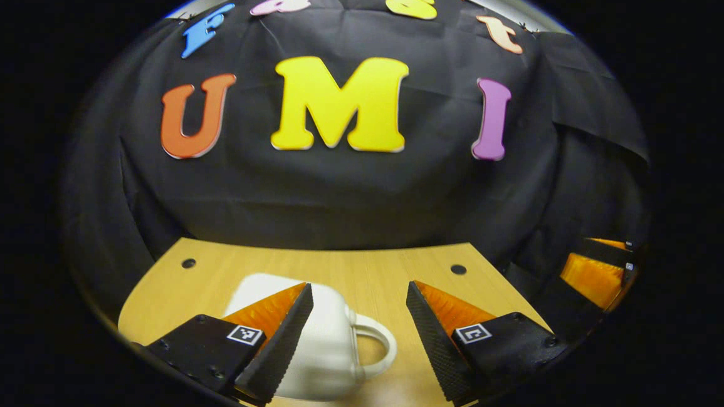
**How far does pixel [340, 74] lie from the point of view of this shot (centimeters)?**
39.9

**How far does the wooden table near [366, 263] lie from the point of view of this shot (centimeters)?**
53.5

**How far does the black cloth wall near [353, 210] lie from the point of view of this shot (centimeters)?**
54.8

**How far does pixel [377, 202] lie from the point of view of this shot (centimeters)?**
54.6

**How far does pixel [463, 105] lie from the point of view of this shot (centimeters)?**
46.0

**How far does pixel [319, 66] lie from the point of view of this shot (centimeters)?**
38.4

